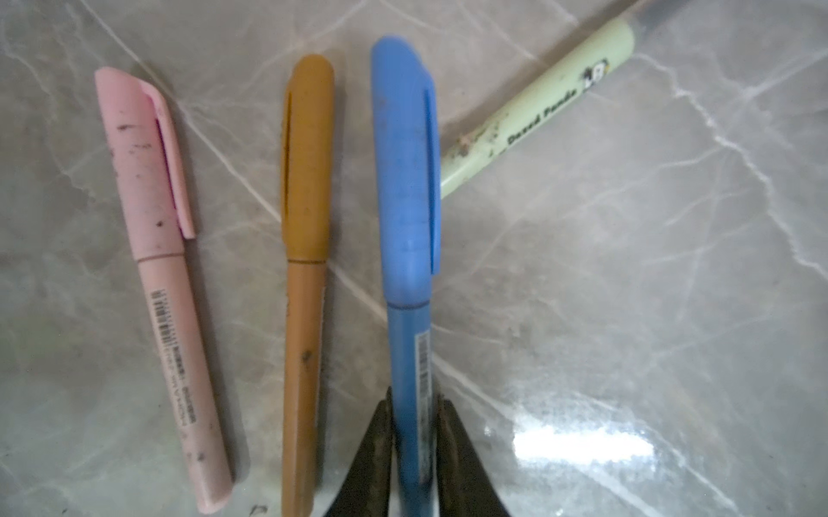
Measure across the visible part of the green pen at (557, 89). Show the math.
Physical span ≈ 1.1 cm
Edges: (544, 72), (568, 103)
Span in pixels = √((568 - 544)² + (103 - 72)²) = 39 px
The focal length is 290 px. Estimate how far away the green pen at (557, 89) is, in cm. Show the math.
Distance = focal length · physical span / span in pixels = 290 · 1.1 / 39 = 8.2 cm
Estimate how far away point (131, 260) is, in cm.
10.4
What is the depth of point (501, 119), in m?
0.087
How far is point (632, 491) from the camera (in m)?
0.095
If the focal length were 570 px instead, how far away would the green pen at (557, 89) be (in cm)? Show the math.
Distance = focal length · physical span / span in pixels = 570 · 1.1 / 39 = 16.1 cm
